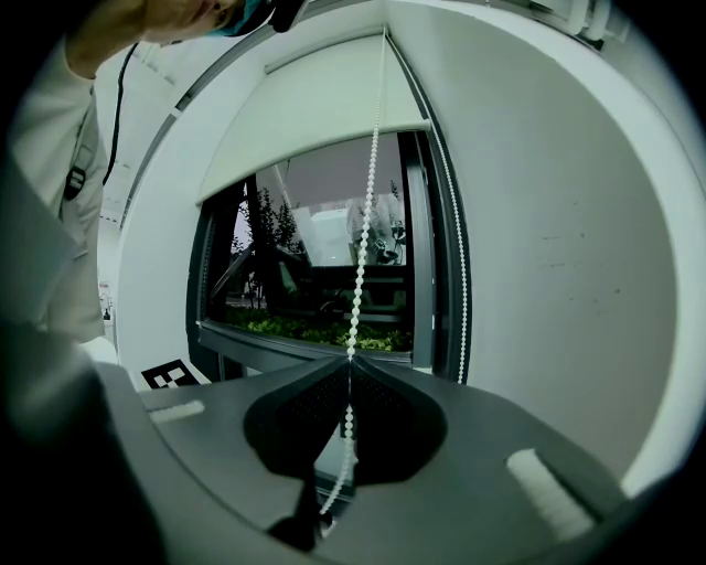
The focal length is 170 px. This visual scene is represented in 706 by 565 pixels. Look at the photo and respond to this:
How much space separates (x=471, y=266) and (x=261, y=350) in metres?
0.458

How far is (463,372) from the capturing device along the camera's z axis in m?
0.199

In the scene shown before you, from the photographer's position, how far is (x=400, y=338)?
0.722 m

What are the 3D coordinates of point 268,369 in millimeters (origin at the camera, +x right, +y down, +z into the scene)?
(-208, 216, 346)

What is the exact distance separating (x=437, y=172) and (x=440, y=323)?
26.0cm

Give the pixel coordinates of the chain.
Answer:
(363,243)

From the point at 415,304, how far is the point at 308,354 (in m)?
0.229

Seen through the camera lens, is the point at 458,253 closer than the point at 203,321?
Yes

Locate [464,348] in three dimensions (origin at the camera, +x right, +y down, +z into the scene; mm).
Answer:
(157, 99, 204)

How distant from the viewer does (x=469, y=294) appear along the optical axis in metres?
0.211

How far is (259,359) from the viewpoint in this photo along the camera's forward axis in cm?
35.5

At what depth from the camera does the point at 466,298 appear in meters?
0.212

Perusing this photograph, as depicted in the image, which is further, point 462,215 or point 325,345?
point 325,345

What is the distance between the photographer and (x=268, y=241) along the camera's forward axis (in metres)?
0.709

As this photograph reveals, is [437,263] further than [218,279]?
No

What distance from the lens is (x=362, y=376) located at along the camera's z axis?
9.2 cm

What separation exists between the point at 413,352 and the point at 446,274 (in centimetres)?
14.0

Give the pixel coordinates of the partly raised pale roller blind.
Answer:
(321,112)

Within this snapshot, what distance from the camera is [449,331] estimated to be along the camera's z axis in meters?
0.215
